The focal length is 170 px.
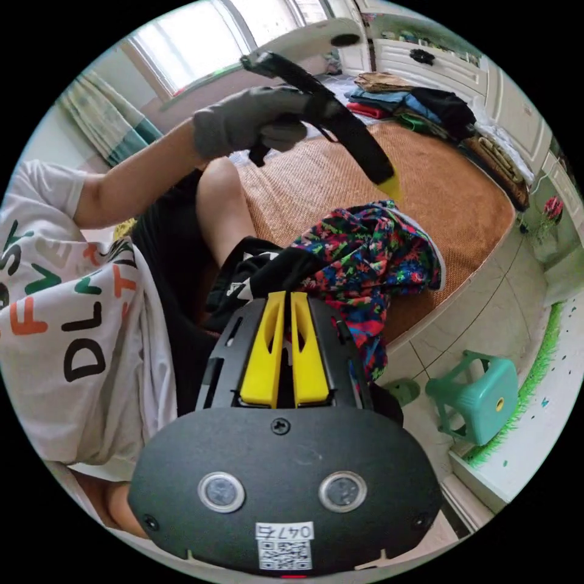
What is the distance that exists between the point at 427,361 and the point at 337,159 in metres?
1.157

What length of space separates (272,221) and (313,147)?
0.457 metres

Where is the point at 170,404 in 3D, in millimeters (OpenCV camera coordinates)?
(-205, 179, 206)

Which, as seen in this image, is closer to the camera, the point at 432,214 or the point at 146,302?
the point at 146,302

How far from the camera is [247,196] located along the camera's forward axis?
0.538 meters

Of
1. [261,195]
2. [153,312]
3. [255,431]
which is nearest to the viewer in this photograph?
[255,431]

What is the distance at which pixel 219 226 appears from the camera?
0.409 meters

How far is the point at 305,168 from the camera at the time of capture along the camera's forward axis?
531 millimetres

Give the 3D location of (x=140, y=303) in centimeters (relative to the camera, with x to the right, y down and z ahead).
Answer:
(-27.0, 1.3, 22.9)

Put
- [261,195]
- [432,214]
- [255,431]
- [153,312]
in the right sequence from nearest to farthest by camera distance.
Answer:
[255,431] < [153,312] < [432,214] < [261,195]

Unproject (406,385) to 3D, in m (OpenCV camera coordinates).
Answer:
(0.634, 0.499, 0.761)

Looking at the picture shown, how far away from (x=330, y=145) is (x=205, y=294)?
2.555 ft

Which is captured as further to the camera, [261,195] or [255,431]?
[261,195]

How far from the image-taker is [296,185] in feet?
1.676

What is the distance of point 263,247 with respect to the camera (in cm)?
36.4

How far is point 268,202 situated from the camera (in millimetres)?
508

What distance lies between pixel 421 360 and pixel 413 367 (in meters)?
0.069

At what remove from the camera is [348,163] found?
50.5 cm

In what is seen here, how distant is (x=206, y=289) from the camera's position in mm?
462

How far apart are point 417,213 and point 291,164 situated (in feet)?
1.615

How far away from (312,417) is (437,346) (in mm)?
1198

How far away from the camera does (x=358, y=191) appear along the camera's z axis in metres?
0.452

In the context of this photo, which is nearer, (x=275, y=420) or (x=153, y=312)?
(x=275, y=420)
